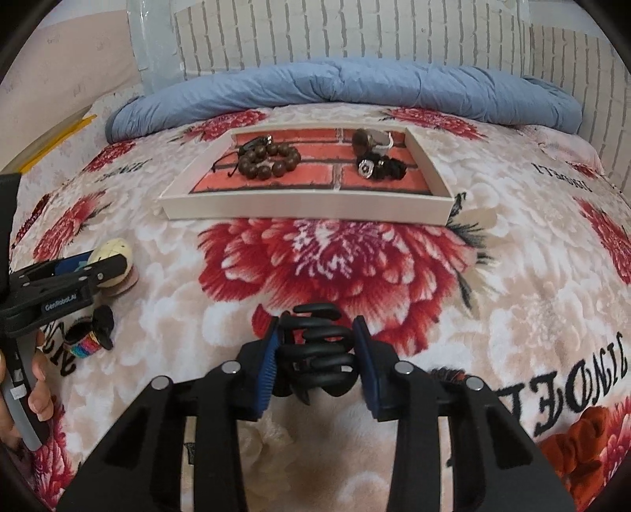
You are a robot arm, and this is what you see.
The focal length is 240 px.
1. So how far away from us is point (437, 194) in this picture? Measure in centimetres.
approx. 25 cm
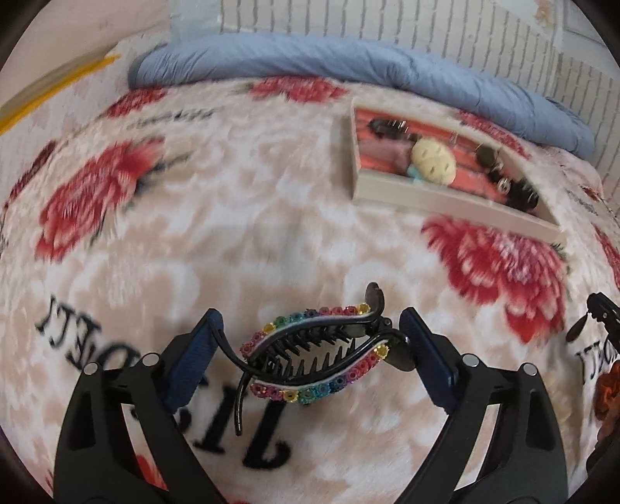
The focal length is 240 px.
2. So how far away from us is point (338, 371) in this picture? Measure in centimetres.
approx. 8 cm
